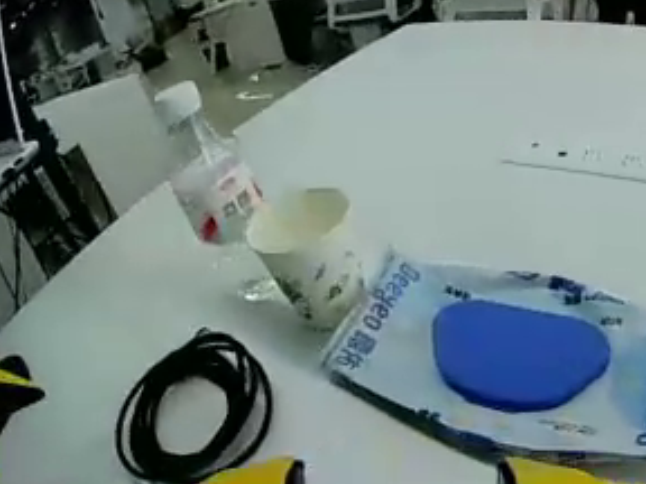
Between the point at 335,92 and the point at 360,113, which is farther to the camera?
the point at 335,92

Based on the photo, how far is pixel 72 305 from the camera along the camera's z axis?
1.551ft

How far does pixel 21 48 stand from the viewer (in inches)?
173.65

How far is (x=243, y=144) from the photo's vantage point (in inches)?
26.77

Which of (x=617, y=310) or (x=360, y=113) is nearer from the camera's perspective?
(x=617, y=310)

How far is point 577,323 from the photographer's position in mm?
247

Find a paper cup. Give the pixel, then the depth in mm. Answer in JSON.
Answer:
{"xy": [312, 256], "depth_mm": 284}

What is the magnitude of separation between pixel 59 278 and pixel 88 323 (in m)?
0.149

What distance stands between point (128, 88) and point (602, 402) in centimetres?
215.0

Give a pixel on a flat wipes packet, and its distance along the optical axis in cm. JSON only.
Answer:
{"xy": [519, 361], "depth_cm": 24.1}

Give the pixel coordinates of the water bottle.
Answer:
(214, 193)

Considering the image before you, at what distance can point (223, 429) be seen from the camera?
0.884ft

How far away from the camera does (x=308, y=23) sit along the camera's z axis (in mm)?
3295

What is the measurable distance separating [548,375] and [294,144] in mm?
467

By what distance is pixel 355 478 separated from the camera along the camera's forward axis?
0.231 meters

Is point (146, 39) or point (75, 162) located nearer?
point (75, 162)

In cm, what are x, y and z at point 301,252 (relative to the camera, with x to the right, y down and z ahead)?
(-1.3, 0.6, 28.1)

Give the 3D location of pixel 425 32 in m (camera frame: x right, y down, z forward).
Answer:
(0.209, -0.461, 0.950)

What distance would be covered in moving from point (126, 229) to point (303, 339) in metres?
0.356

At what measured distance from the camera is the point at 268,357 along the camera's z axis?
32.4 centimetres
